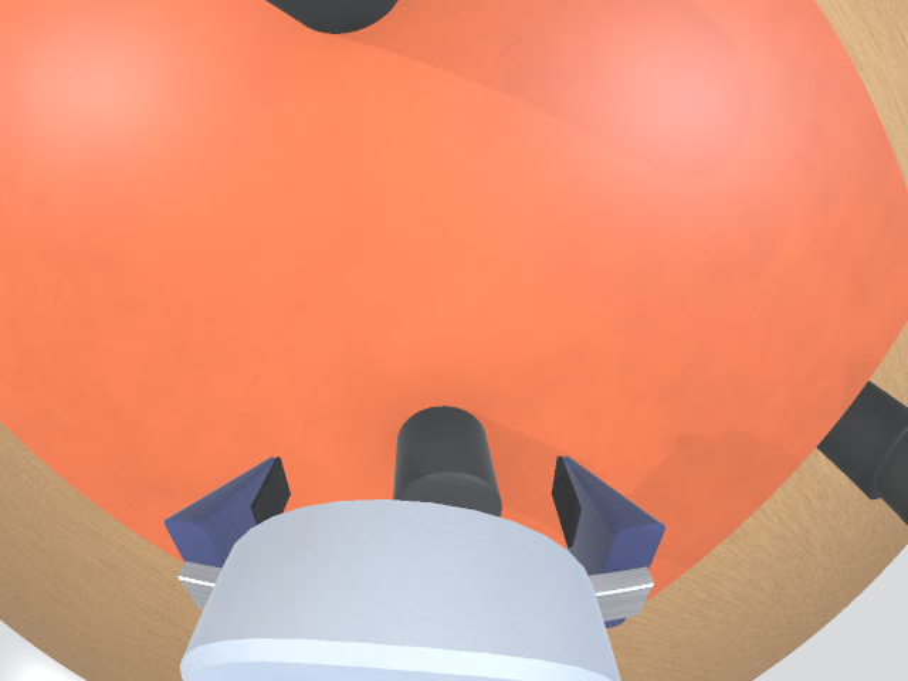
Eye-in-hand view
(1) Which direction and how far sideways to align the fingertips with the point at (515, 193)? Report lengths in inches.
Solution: 1.4 in right.
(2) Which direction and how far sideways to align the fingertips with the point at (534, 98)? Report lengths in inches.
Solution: 1.7 in right.
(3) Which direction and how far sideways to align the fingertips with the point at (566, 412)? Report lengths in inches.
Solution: 2.6 in right.
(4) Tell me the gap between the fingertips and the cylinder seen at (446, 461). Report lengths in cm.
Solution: About 2.7 cm.
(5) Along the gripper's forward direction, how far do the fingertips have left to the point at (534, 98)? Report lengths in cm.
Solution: About 6.3 cm.
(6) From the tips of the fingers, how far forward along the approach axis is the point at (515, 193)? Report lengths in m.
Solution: About 0.064 m.
